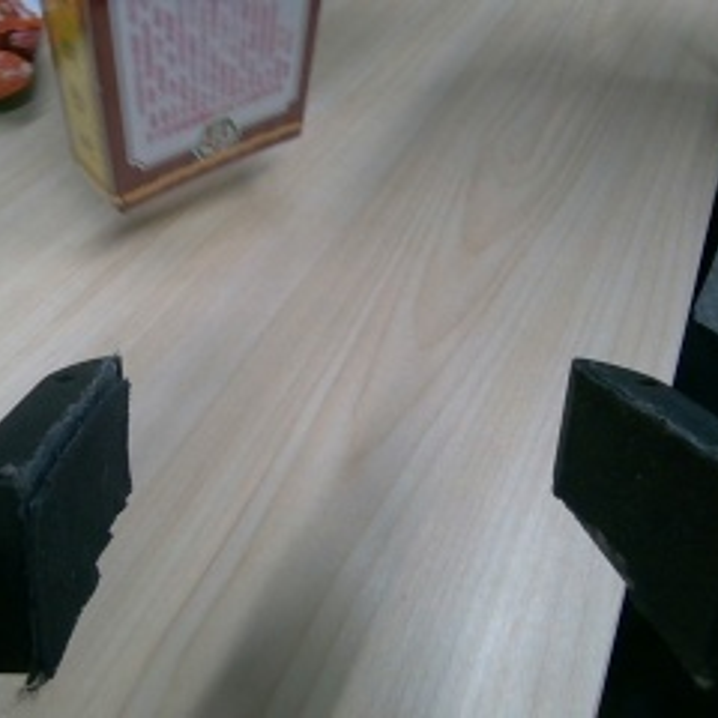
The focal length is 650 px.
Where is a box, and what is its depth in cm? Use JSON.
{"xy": [183, 70], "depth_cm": 14.9}
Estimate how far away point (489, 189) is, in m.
0.218
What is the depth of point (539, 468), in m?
0.163
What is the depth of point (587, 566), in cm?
15.0
